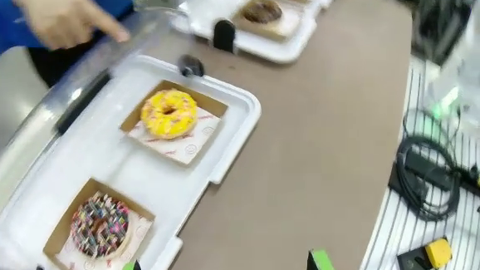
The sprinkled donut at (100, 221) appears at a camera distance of forty centimetres.
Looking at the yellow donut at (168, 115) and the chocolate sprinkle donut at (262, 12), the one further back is the chocolate sprinkle donut.
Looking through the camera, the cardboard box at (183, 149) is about forty-nine centimetres away.
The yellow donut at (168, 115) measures nine centimetres across.
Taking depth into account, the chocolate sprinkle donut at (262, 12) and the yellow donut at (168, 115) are thirty-five centimetres apart.
